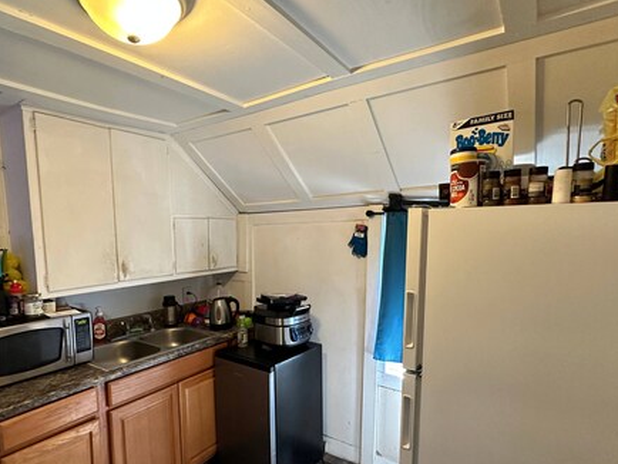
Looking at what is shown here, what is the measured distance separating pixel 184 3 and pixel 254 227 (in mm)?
1957

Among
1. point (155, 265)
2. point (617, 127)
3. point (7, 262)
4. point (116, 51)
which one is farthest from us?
point (155, 265)

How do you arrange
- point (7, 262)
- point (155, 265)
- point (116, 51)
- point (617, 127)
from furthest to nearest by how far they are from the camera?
point (155, 265) > point (7, 262) > point (116, 51) > point (617, 127)

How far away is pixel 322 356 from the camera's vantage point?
254 centimetres

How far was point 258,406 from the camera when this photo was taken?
199 centimetres

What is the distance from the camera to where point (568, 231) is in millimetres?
925

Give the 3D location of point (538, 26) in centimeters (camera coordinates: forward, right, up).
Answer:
(132, 73, 65)

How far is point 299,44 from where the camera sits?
1.35 metres

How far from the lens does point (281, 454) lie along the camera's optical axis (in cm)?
201

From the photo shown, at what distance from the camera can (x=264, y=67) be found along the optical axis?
1.54 meters

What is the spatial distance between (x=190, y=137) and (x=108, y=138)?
505mm

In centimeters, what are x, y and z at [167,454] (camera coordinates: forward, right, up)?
(189, -86, -135)

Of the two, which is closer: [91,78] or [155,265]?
[91,78]

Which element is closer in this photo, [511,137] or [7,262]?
[511,137]

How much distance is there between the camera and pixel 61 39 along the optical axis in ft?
3.92

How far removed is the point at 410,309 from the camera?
1.18m

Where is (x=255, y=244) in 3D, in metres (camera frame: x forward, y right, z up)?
(2.92, -0.47, -0.12)

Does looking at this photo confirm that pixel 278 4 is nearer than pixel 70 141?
Yes

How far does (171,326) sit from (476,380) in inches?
86.4

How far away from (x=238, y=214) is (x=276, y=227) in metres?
0.40

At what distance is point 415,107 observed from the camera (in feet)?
5.66

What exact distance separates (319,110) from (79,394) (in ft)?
6.03

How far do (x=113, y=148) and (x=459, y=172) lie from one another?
1855 mm
